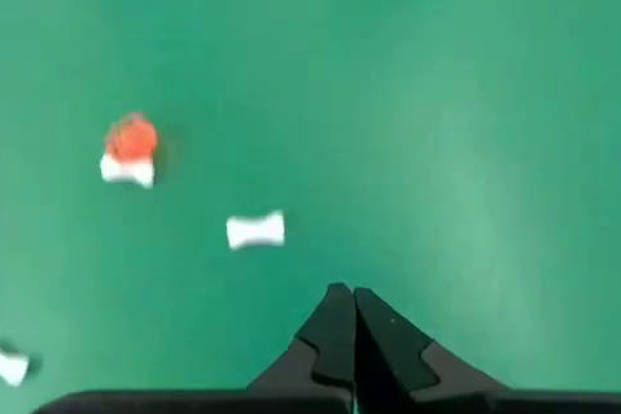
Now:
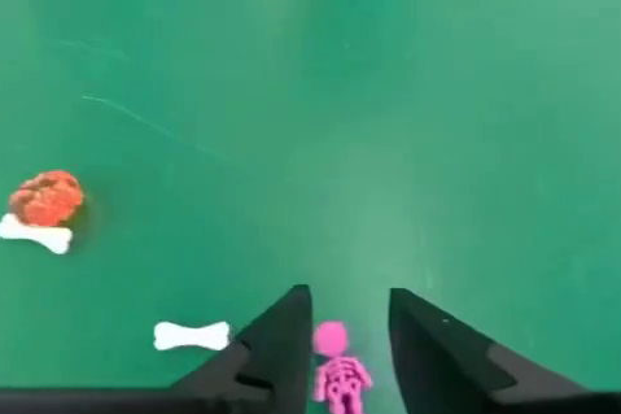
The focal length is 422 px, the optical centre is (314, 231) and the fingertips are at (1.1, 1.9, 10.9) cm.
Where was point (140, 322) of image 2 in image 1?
[218, 227]
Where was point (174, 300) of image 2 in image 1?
[239, 206]
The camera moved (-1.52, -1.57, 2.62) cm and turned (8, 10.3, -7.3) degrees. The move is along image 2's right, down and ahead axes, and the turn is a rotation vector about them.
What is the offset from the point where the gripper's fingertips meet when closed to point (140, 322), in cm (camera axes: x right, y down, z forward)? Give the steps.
Match in image 1: (218, 227)
Lens distortion: small
Without the rotation = (218, 227) rotated by (-8, -10.3, 7.3) degrees = (131, 270)
Shift in y = 270 − 322 = -52 px
Pixels from centre = 270 − 231 = 39 px
Depth = (focal length × move down − pixels from centre × move ahead) / shift = (422 × (-1.57) − 39 × 2.62) / (-52) = (-662.54 − 102.18) / (-52) = -764.72 / (-52) = 14.7 cm
Right of the camera = (x − centre x) × depth / focal length = (140 − 314) × 14.7 / 422 = -6.1 cm
Down from the camera = (y − centre y) × depth / focal length = (322 − 231) × 14.7 / 422 = 3.2 cm
From the fingertips = (right, down, depth) − fingertips = (-6.1, 3.2, 14.7) − (1.1, 1.9, 10.9) = (-7.2, 1.3, 3.8) cm
If I closed now, would that point be between the fingertips? no
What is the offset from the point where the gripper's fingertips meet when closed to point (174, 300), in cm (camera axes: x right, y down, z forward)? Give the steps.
Match in image 1: (239, 206)
Lens distortion: small
Without the rotation = (239, 206) rotated by (-8, -10.3, 7.3) degrees = (158, 250)
Shift in y = 250 − 300 = -50 px
Pixels from centre = 250 − 231 = 19 px
Depth = (focal length × move down − pixels from centre × move ahead) / shift = (422 × (-1.57) − 19 × 2.62) / (-50) = (-662.54 − 49.78) / (-50) = -712.32 / (-50) = 14.2 cm
Right of the camera = (x − centre x) × depth / focal length = (174 − 314) × 14.2 / 422 = -4.7 cm
Down from the camera = (y − centre y) × depth / focal length = (300 − 231) × 14.2 / 422 = 2.3 cm
From the fingertips = (right, down, depth) − fingertips = (-4.7, 2.3, 14.2) − (1.1, 1.9, 10.9) = (-5.8, 0.4, 3.3) cm
If I closed now, would that point be between the fingertips? no
